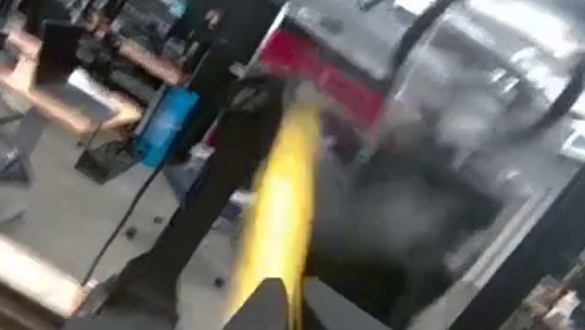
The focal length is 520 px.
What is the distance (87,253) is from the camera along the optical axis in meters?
2.538

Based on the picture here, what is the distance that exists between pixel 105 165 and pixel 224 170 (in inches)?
59.96

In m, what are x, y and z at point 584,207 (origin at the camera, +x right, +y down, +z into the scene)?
(0.316, 0.047, 0.584)

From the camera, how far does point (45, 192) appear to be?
2.828m

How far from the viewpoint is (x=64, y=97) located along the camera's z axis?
187.3cm

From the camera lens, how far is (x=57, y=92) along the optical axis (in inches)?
73.74

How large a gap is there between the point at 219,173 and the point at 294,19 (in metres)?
4.142

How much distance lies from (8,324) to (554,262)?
0.651 m

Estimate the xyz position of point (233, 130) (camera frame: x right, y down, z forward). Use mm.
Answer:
(-62, -35, 536)

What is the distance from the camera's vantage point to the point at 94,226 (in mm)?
2842

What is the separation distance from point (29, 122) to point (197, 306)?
135.1cm

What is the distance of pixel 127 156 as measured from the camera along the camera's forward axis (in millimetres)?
2286

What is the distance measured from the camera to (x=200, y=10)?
4264 millimetres

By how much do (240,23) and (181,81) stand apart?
0.702 m

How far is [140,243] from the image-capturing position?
3.004 m

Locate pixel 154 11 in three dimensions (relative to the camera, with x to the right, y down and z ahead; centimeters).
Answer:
(-111.4, -122.2, 416.5)

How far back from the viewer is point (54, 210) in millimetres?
2709

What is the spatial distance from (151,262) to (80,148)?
1.388 meters
